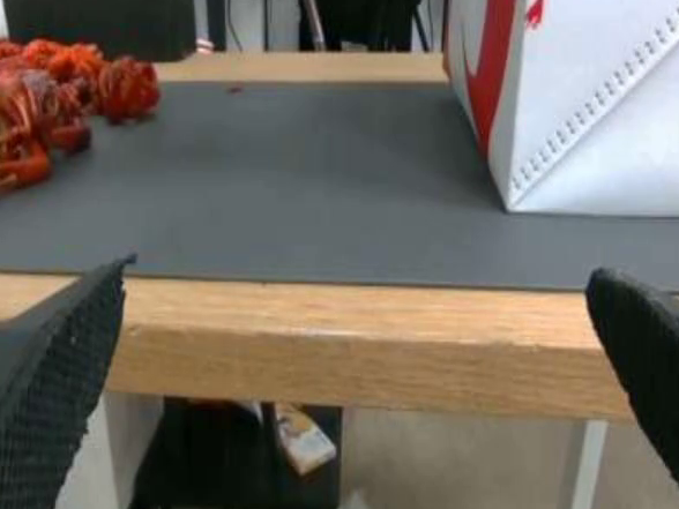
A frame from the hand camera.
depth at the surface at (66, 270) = 21.8 centimetres
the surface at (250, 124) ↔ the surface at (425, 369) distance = 28.0 centimetres
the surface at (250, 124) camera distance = 42.6 centimetres
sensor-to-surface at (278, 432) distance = 123.6 centimetres
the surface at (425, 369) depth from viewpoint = 18.5 centimetres
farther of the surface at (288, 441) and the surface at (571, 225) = The surface at (288, 441)
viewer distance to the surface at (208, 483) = 115.3 centimetres
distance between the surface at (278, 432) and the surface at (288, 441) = 3.0 centimetres
